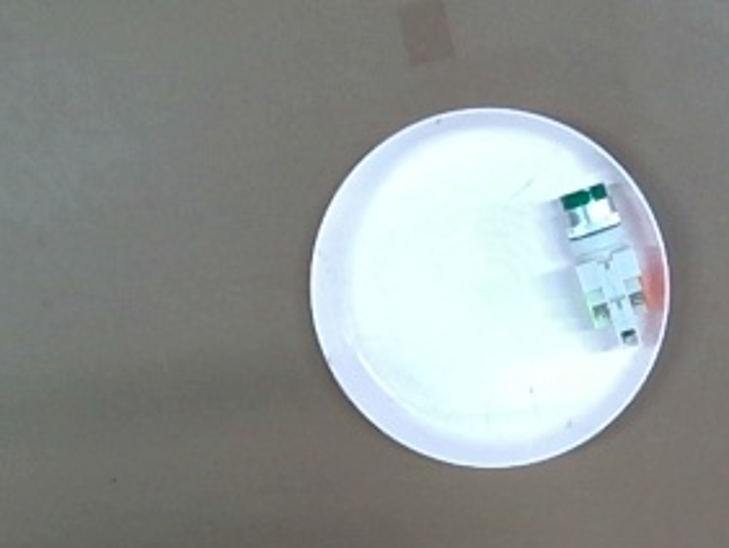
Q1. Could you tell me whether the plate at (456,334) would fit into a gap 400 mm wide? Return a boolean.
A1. true

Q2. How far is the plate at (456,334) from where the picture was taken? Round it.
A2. It's 53 cm away.

